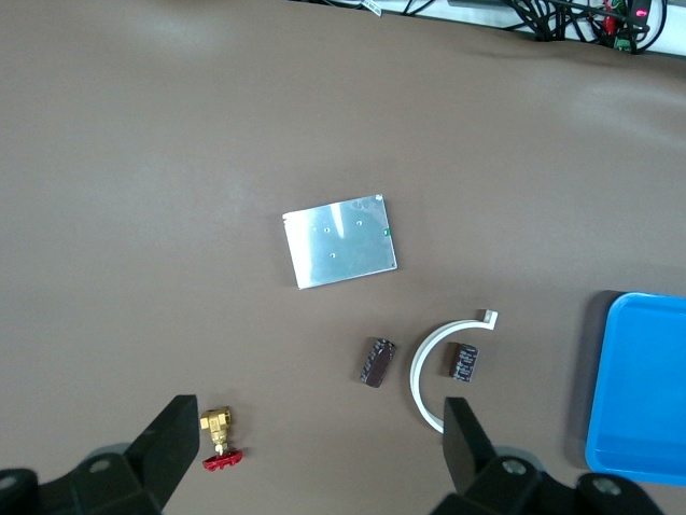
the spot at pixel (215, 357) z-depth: 22.6 inches.
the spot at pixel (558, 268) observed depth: 23.2 inches.
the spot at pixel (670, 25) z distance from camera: 23.1 inches.
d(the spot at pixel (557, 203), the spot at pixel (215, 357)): 20.6 inches.
